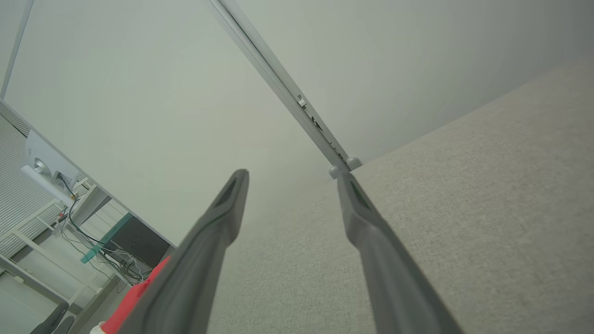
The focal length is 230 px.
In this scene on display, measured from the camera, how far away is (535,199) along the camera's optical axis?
0.191m

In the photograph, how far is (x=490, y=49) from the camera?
1.694 feet

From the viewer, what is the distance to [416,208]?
265mm

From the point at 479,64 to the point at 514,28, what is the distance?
0.095 m

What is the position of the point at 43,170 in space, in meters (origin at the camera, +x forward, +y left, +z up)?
(1.504, 1.767, -0.033)

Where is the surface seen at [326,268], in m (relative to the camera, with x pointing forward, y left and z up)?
(0.279, -0.037, -0.127)

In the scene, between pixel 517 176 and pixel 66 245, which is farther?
pixel 66 245

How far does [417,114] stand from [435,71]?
117 millimetres

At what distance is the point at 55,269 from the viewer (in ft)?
8.326

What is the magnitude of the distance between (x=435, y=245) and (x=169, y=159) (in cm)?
93.1

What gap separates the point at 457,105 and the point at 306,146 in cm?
43.7

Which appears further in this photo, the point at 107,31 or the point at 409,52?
the point at 107,31

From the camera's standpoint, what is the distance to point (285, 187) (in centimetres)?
86.2

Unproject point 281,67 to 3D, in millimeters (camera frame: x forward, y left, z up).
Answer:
(632, 40, 274)

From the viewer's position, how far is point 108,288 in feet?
9.087

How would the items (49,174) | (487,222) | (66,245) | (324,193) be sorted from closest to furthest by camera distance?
1. (487,222)
2. (324,193)
3. (49,174)
4. (66,245)

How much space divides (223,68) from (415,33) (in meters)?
0.512

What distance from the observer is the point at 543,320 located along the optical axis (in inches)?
5.22

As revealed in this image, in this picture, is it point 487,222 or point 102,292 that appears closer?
point 487,222

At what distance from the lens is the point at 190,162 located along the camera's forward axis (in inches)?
34.52

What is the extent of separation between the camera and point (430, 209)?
0.252 m

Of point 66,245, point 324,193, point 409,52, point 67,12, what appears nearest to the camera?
point 324,193

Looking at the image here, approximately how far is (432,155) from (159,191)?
3.480ft
